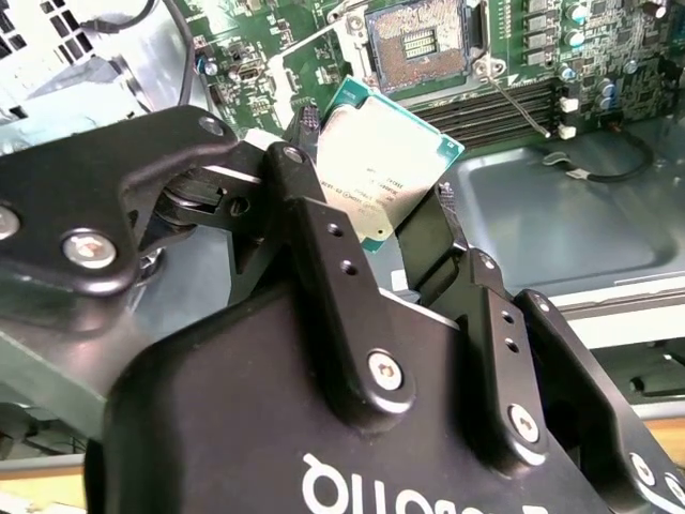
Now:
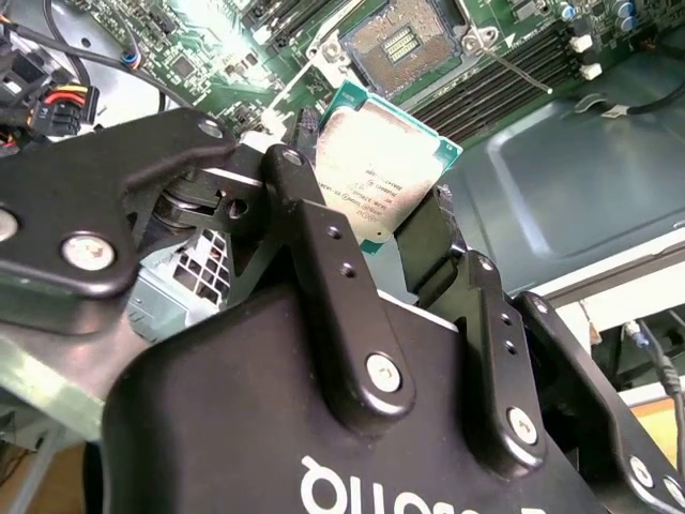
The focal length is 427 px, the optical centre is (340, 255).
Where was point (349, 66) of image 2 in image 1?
[364, 45]
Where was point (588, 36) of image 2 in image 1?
[576, 101]
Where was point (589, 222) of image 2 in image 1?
[541, 261]
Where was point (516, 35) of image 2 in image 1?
[518, 77]
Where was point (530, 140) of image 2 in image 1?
[498, 175]
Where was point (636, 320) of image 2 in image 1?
hidden
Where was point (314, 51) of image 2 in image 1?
[335, 16]
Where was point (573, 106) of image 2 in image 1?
[541, 157]
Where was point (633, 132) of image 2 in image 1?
[587, 196]
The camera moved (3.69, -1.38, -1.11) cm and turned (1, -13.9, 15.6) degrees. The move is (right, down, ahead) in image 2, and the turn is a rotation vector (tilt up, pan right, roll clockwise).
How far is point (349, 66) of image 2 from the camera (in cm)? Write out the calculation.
Match in image 1: (364, 45)
Lens distortion: small
With the camera's turn undone = (364, 45) rotated by (-1, 13.9, -15.6) degrees = (411, 36)
Shift in x = 411 - 349 = 62 px
Pixels from centre = 411 - 340 = 71 px
Depth = (focal length · move right - pixels from centre · move ahead) / shift = (427 · 3.69 - 71 · (-1.11)) / 62 = (1575.63 - (-78.81)) / 62 = 1654.44 / 62 = 26.7 cm
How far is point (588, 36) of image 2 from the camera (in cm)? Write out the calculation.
Match in image 1: (576, 101)
Lens distortion: small
With the camera's turn undone = (576, 101) rotated by (-1, 13.9, -15.6) degrees = (668, 1)
Shift in x = 668 - 588 = 80 px
Pixels from centre = 668 - 340 = 328 px
Depth = (focal length · move right - pixels from centre · move ahead) / shift = (427 · 3.69 - 328 · (-1.11)) / 80 = (1575.63 - (-364.08)) / 80 = 1939.71 / 80 = 24.2 cm
